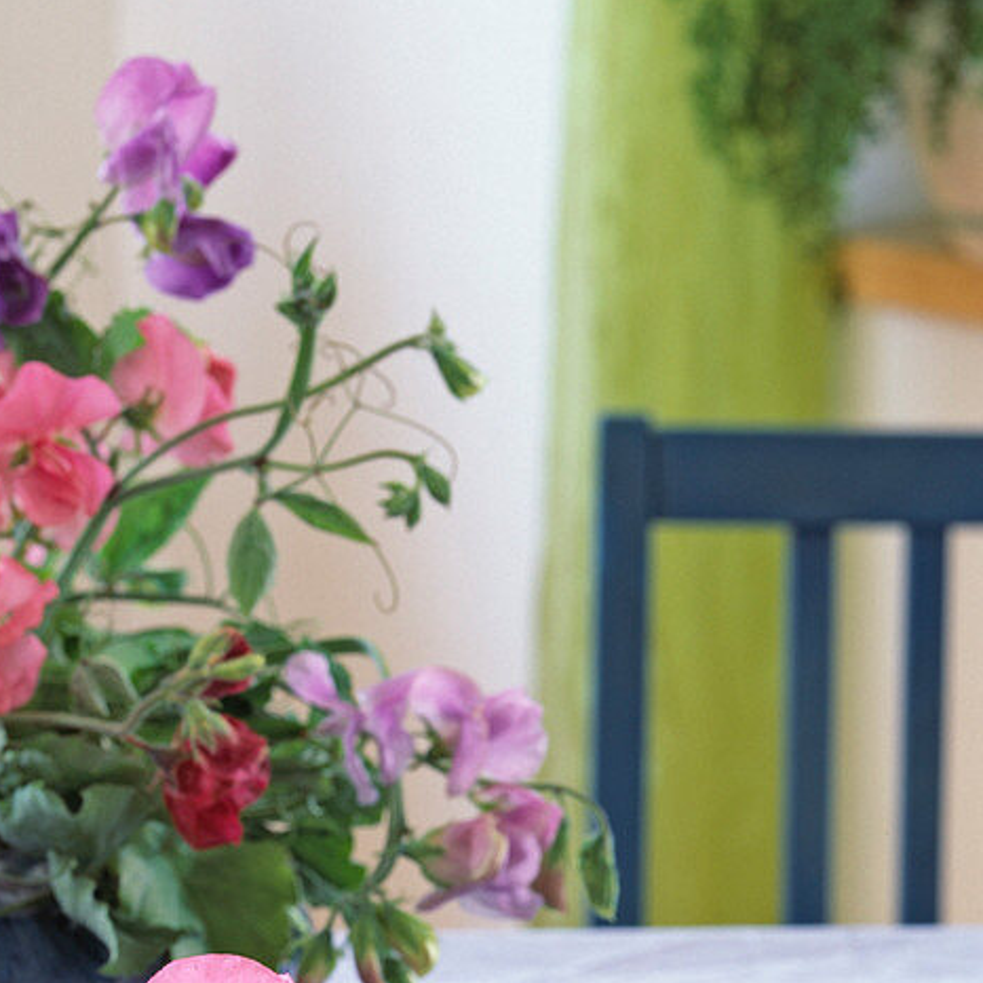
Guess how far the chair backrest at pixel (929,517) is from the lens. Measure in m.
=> It's roughly 2.154m from the lens.
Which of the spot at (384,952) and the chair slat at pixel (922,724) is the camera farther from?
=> The chair slat at pixel (922,724).
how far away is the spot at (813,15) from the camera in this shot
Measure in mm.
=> About 3205mm.
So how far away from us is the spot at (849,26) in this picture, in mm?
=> That's 3139mm.
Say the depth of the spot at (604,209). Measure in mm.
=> The camera is 3302mm from the spot at (604,209).
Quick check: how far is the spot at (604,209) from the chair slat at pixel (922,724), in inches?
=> ~49.5in
